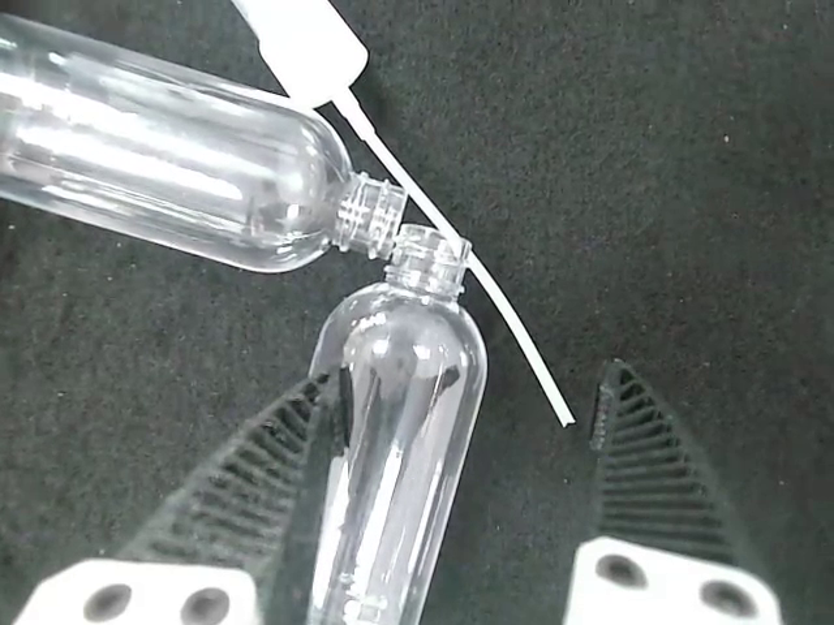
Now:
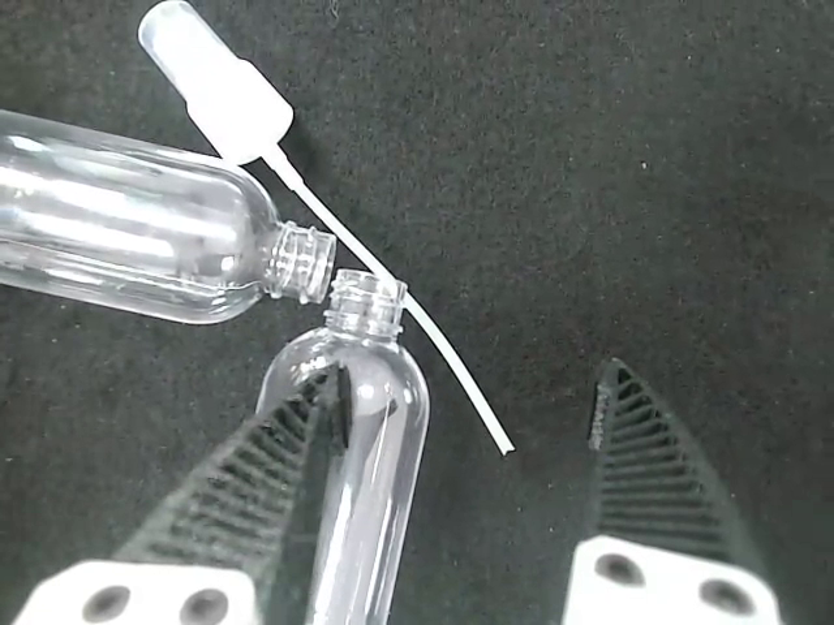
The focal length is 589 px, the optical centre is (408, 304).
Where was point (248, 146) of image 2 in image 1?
[319, 89]
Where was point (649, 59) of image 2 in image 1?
[742, 26]
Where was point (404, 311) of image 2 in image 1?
[467, 271]
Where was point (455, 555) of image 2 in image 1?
[500, 520]
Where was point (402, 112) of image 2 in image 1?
[478, 64]
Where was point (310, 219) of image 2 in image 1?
[378, 170]
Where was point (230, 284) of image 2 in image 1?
[295, 233]
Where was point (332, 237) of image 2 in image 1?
[405, 192]
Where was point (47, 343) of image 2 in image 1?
[102, 279]
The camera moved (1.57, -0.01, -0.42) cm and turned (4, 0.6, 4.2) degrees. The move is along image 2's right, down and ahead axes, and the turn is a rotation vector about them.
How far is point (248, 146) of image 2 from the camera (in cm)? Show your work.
In image 1: (319, 89)
Lens distortion: small
Without the rotation = (319, 89) rotated by (-4, -0.6, -4.2) degrees = (301, 141)
Shift in x = 301 − 248 = 53 px
Pixels from centre = 301 − 408 = -107 px
Depth = (focal length × move right − pixels from centre × move ahead) ÷ shift = (589 × 1.57 − (-107) × (-0.42)) ÷ 53 = (924.73 − 44.94) ÷ 53 = 879.79 ÷ 53 = 16.6 cm
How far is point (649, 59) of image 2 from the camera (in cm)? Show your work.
In image 1: (742, 26)
Lens distortion: small
Without the rotation = (742, 26) rotated by (-4, -0.6, -4.2) degrees = (705, 54)
Shift in x = 705 − 649 = 56 px
Pixels from centre = 705 − 408 = 297 px
Depth = (focal length × move right − pixels from centre × move ahead) ÷ shift = (589 × 1.57 − 297 × (-0.42)) ÷ 56 = (924.73 − (-124.74)) ÷ 56 = 1049.47 ÷ 56 = 18.7 cm
